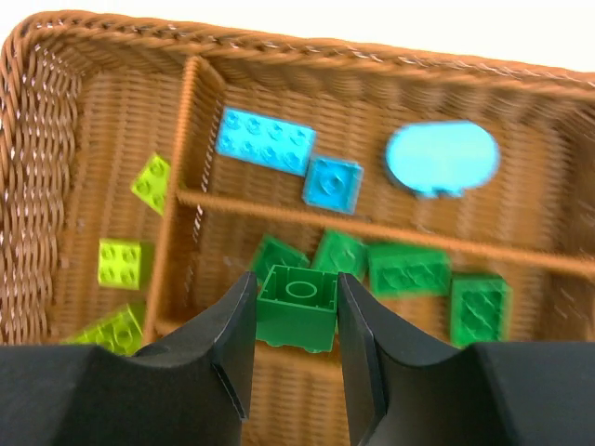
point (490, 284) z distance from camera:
233 mm
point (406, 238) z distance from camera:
207 mm
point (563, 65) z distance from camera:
248 mm
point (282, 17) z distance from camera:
267 mm
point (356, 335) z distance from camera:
96 mm
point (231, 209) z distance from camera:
219 mm
